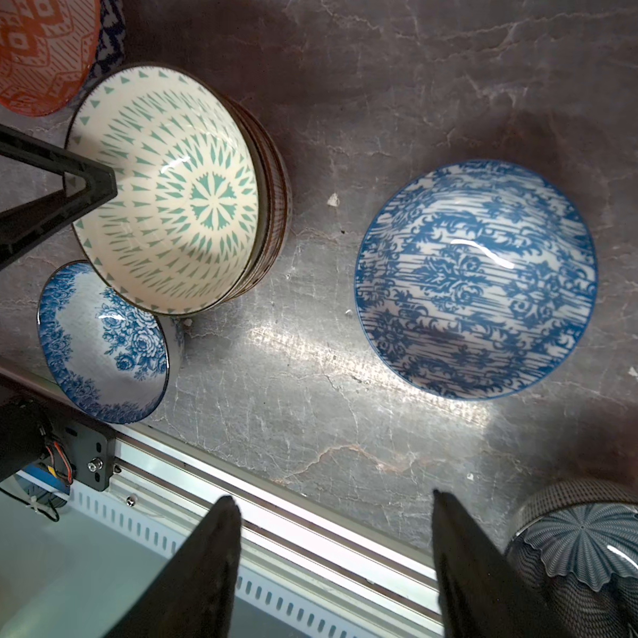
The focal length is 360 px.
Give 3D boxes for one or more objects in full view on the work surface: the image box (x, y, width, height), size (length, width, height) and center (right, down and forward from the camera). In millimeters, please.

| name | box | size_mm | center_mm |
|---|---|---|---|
| blue floral bowl | [355, 161, 242, 238] | [116, 115, 54] | [86, -22, 212] |

